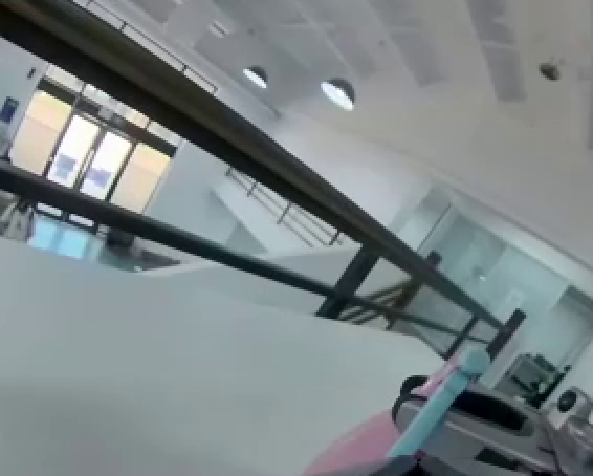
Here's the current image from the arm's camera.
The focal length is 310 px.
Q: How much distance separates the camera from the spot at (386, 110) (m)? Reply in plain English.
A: Looks like 5.78 m.
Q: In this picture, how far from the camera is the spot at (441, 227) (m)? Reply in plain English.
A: 6.10 m from the camera.
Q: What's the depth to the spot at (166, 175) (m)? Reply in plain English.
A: 8.14 m.
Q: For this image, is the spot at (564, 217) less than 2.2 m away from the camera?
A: No
